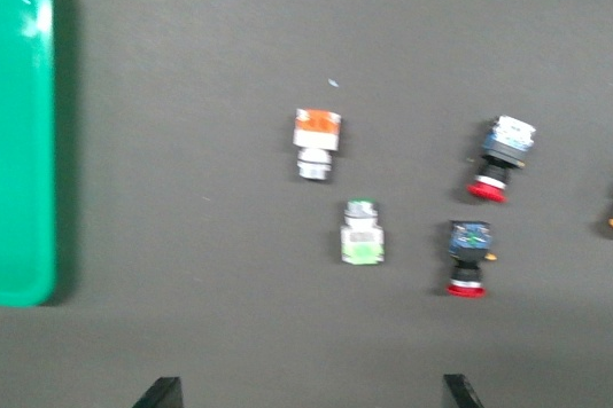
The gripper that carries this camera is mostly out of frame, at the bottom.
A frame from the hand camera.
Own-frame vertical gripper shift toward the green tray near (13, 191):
up
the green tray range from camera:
18 inches
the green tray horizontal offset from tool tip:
left 13 inches
